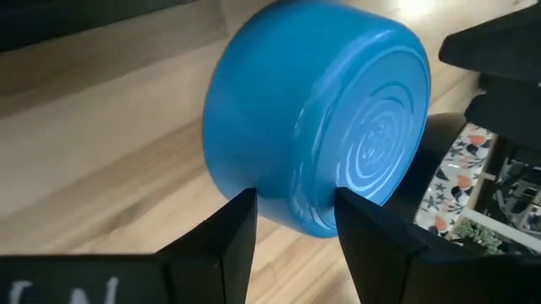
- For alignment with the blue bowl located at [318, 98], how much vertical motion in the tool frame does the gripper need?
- Seen from the wrist camera, the blue bowl sits off the gripper axis vertically, at 4.2 centimeters up.
